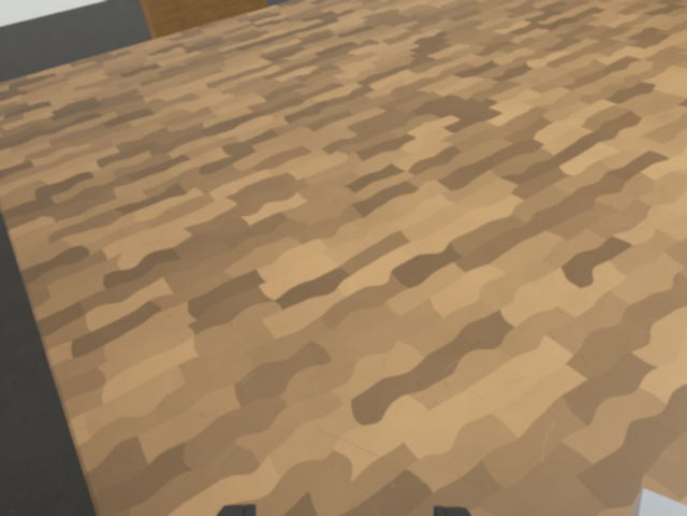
### In the left-right direction, how far is the surface at (293, 191) from the fingers in inches?
1.6in to the left

### hmm, the surface at (214, 316)... left of my hand or right?
Left

### wrist camera vertical offset from the tool axis to the surface at (293, 191)
Use inches.
4.0in up

### To center the gripper on the surface at (571, 280), go left or right?
Right

### Vertical misalignment, gripper frame, to the surface at (571, 280): how much and which way in inches?
1.6in up

### What is the forward (approach-axis) distance from the jaw tips to the surface at (214, 316) in inches?
7.6in

### How far away along the pointing direction is the surface at (571, 280) from the gripper fingertips in inches?
7.5in

